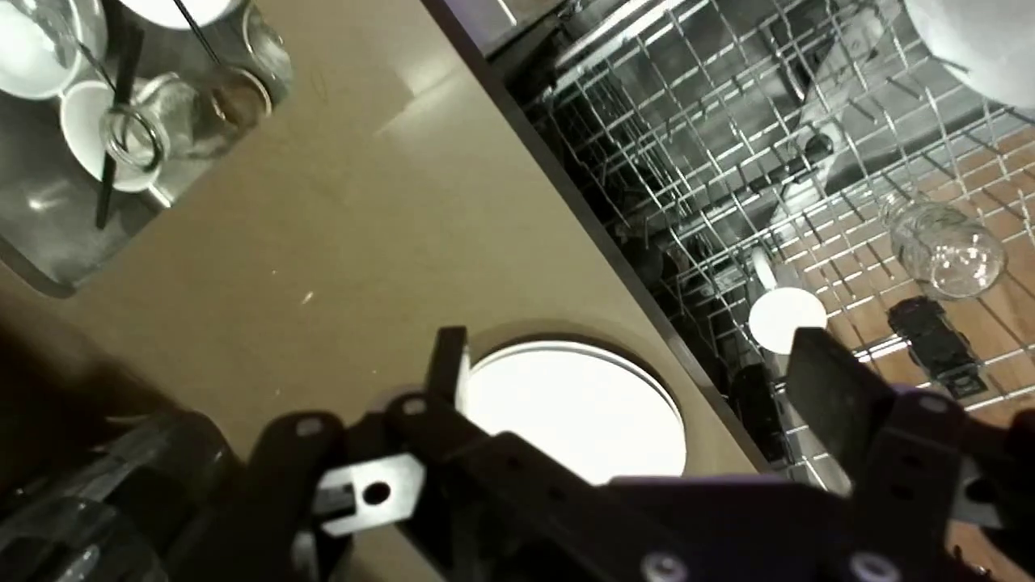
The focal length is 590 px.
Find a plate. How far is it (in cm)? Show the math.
Position in the image: (579, 412)
Opposite edges: (483, 356), (686, 454)
Span in the image = √((686 − 483)² + (454 − 356)²) = 225 px
Real span ≈ 18.2 cm
Depth = focal length × real span / span in the image = 590 × 18.2 / 225 = 47.7 cm
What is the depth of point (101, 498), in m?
0.526
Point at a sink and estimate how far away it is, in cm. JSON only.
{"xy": [48, 218], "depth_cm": 63.4}
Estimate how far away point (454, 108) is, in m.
0.400
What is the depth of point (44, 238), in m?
0.616
